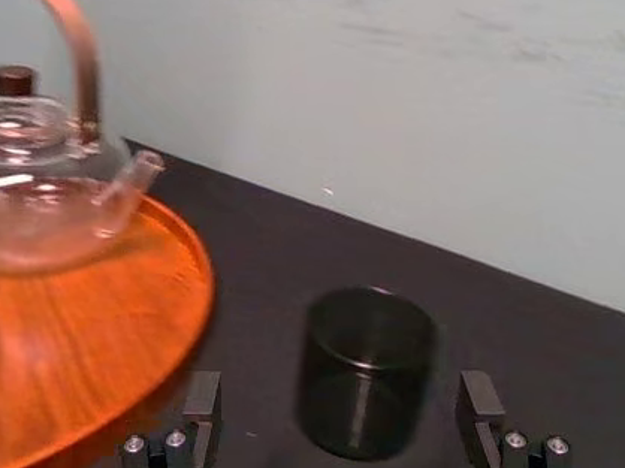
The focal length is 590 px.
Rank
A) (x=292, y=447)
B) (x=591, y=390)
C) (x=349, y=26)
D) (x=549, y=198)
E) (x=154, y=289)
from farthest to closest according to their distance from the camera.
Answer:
(x=349, y=26) → (x=549, y=198) → (x=154, y=289) → (x=591, y=390) → (x=292, y=447)

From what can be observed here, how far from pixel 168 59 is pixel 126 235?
0.734 feet

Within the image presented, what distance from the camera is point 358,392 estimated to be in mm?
268

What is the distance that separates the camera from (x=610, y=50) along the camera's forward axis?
0.39 meters

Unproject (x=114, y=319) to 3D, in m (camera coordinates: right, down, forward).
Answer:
(-0.119, 0.051, 0.355)

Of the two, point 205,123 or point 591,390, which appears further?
point 205,123

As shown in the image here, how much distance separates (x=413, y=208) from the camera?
0.51 metres

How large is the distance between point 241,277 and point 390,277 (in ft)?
0.36

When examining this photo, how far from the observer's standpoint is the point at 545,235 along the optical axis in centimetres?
45.7

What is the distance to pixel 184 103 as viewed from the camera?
59.0 cm

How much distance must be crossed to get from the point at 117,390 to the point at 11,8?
0.56m

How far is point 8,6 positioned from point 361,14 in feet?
1.48

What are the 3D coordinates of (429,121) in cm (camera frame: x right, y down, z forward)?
(9.5, -9.1, 47.1)

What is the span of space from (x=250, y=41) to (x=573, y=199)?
30.6cm

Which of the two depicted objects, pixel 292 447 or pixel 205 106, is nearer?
pixel 292 447

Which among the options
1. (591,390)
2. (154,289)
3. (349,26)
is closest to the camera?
(591,390)

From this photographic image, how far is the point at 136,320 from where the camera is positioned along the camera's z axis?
14.01 inches

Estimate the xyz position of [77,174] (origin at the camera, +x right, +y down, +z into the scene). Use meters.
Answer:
(-0.149, -0.038, 0.373)

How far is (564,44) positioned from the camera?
40.3 cm

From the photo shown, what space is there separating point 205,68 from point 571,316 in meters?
0.39

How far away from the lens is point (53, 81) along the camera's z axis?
0.68m

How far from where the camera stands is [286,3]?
496 mm

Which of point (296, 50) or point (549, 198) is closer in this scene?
point (549, 198)
